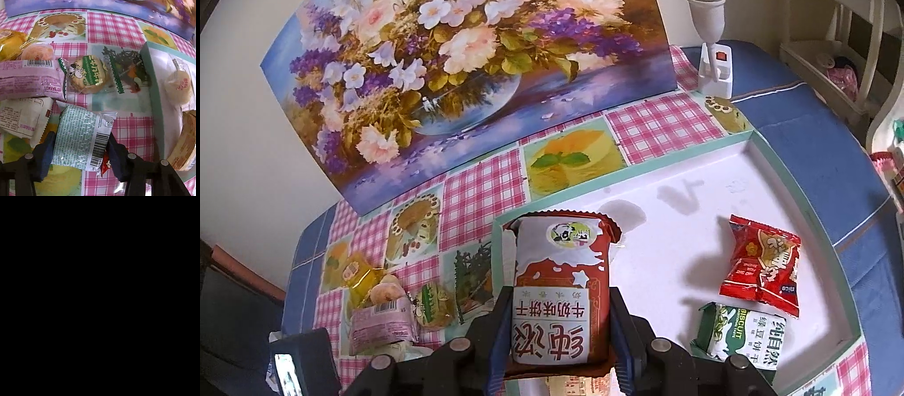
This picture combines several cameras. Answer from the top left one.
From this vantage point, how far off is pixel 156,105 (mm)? 149 mm
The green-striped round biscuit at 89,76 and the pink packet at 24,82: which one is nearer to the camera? the pink packet
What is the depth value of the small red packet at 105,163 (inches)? 4.3 in
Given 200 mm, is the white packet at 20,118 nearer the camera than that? yes
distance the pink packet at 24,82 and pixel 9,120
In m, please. 0.054 m
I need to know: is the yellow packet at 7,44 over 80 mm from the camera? yes
